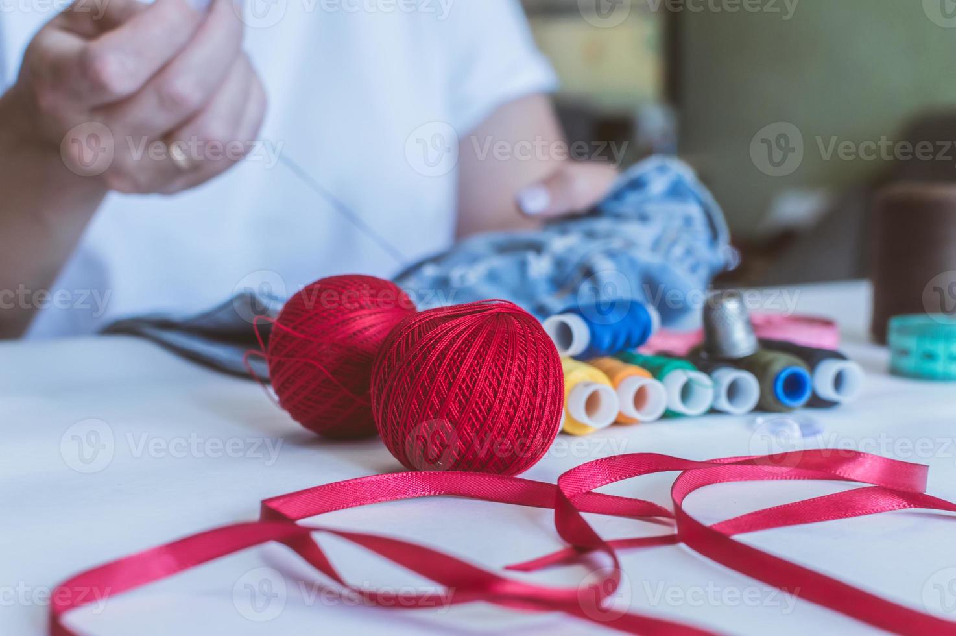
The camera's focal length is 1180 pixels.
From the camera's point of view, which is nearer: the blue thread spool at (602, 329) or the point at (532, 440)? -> point at (532, 440)
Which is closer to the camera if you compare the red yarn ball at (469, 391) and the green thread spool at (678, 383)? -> red yarn ball
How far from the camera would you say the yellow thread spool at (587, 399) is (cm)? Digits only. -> 42.2
